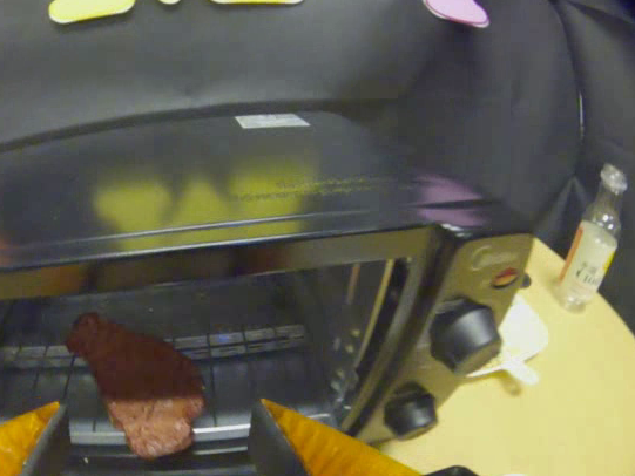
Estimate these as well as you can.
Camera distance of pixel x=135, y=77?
About 425 mm.
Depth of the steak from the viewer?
About 182 mm.
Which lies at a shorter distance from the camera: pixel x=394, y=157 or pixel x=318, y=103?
Pixel x=394, y=157 is nearer the lens.
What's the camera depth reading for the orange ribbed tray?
The camera can't see the orange ribbed tray from here.
